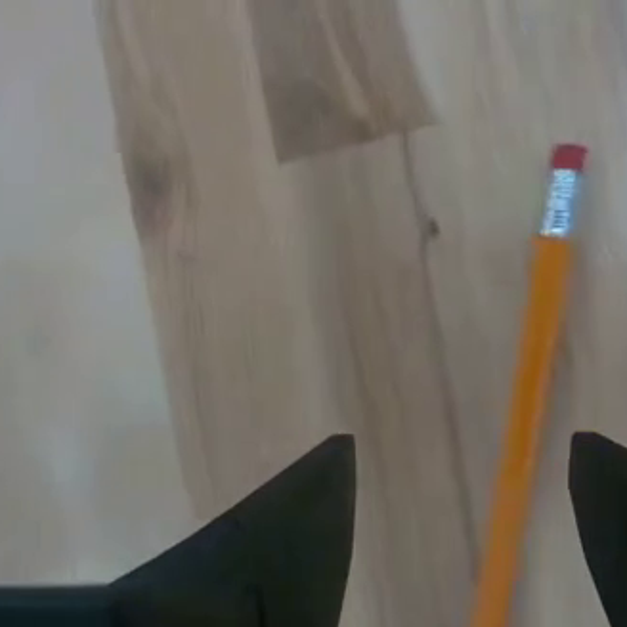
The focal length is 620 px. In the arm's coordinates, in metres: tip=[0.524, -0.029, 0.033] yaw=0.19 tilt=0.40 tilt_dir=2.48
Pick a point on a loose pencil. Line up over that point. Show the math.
Loose pencil: at (526, 390)
Where the gripper would land: (493, 417)
Gap right in the picture ≈ 0.007 m
Gap up in the picture ≈ 0.007 m
Picture right, in the arm's axes = (cos(yaw), sin(yaw)) = (cos(0.19), sin(0.19)) = (0.982, 0.189)
Picture up, in the arm's axes = (-sin(yaw), cos(yaw)) = (-0.189, 0.982)
Move = gap right * picture right + gap up * picture up = 0.007 * (0.982, 0.189) + 0.007 * (-0.189, 0.982) = (0.006, 0.008) m
Target = tip + move = (0.524, -0.029) + (0.006, 0.008) = (0.530, -0.021) m
Length of the move = sqrt(0.006^2 + 0.008^2) = 0.010 m
Lined up before the move (within 0.02 m)? 0.010 < 0.02, so yes
